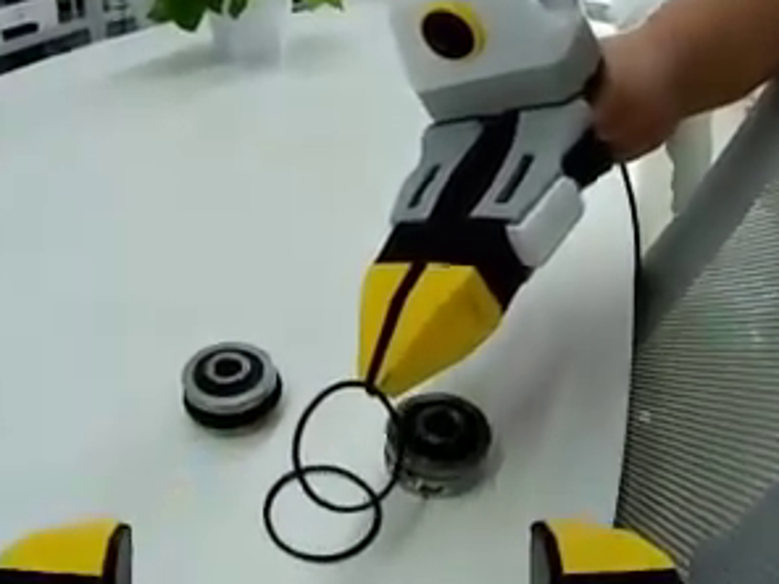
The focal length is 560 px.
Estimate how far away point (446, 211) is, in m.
0.209
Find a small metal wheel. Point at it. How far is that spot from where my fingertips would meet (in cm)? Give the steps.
Where the fingertips would meet: at (373, 535), depth ≈ 11.6 cm
Small metal wheel: at (235, 385), depth ≈ 22.6 cm
Forward = object depth − fingertip depth = 22.6 − 11.6 = 11.0 cm
Right of the fingertips ≈ -5.5 cm
Down from the fingertips ≈ -1.2 cm
Total distance = √(forward² + right² + down²) = √(11.0² + (-5.5)² + (-1.2)²) = 12.4 cm
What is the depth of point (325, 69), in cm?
78.2
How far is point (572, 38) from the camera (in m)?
0.191
